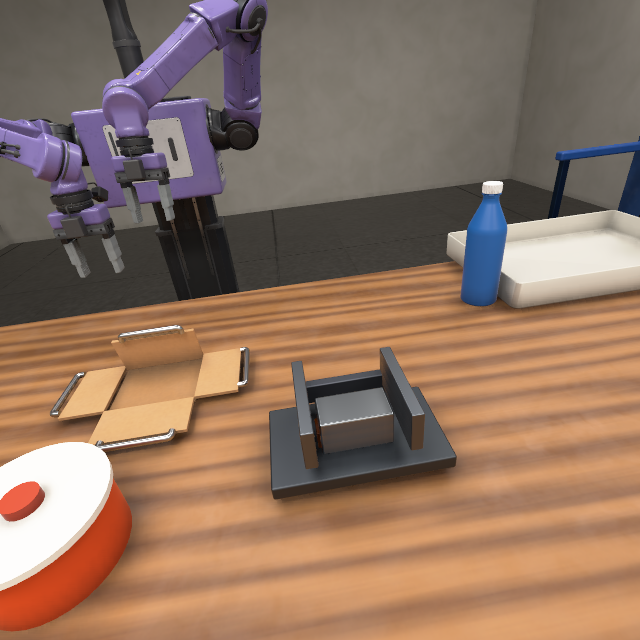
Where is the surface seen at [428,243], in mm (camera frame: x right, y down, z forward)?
(934, -659, 3287)

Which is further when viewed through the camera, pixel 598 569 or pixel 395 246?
pixel 395 246

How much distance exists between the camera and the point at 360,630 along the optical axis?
33.6 cm

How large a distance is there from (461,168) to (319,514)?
5.265 meters

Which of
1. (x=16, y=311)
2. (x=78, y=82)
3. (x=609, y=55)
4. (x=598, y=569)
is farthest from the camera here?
(x=78, y=82)

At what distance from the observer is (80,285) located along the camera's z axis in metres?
3.221

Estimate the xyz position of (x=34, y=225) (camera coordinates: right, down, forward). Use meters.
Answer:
(-3.392, -1.123, 4.536)

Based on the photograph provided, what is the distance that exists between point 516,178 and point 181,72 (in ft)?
16.973

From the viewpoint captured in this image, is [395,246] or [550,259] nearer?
[550,259]

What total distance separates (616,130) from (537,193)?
37.48 inches

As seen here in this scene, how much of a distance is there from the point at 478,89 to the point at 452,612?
535.2cm

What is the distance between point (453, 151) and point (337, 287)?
462.7 cm

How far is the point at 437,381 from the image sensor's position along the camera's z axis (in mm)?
606

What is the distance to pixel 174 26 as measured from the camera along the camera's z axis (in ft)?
12.486

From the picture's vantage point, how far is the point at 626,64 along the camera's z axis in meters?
3.223

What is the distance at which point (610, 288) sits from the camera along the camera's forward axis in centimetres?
76.8

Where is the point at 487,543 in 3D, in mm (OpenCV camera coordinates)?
(170, 228, 389)

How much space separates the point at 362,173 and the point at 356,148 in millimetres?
300

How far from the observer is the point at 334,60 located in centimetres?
412.6

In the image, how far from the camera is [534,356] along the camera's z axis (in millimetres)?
636

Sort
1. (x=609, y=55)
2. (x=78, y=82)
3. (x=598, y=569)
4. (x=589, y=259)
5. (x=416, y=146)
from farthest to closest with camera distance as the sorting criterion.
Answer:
1. (x=416, y=146)
2. (x=78, y=82)
3. (x=609, y=55)
4. (x=589, y=259)
5. (x=598, y=569)

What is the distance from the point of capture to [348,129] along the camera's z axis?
4.480 metres

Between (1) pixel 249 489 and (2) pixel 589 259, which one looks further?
(2) pixel 589 259
